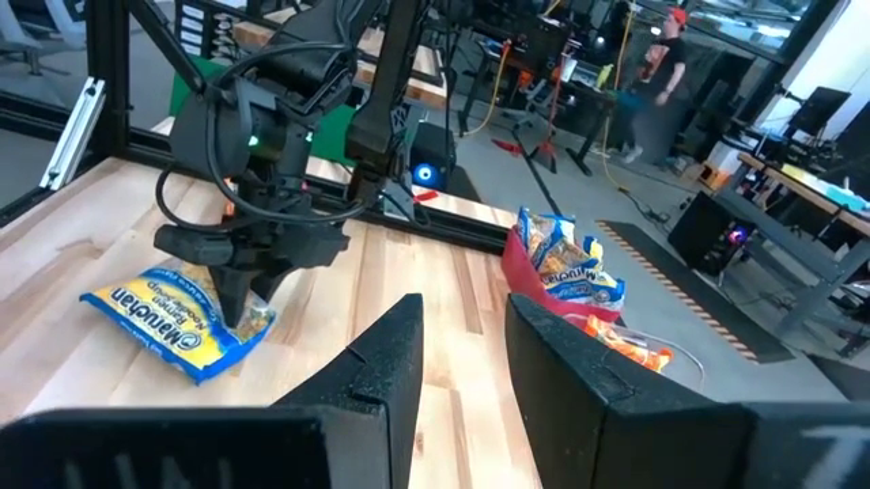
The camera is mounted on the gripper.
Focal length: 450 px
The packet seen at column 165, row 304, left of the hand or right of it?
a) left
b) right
a) left
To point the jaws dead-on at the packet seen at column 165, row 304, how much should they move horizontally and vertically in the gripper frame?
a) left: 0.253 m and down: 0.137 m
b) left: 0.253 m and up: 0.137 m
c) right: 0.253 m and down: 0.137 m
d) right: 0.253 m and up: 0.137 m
a) left: 0.253 m and down: 0.137 m
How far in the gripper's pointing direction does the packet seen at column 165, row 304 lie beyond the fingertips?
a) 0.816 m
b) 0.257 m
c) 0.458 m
b) 0.257 m
